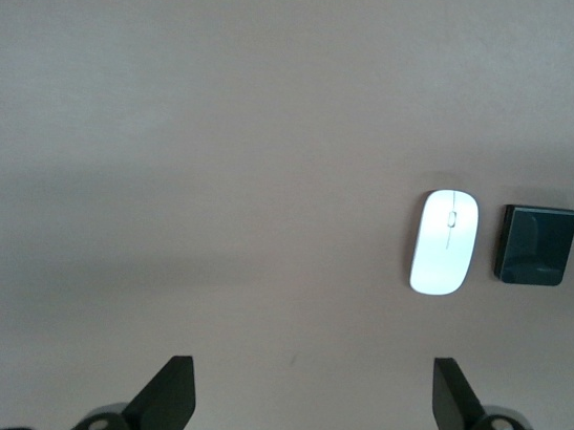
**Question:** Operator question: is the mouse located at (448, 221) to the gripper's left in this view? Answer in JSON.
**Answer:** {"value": false}

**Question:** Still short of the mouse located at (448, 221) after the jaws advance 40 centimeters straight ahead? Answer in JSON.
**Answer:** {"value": false}

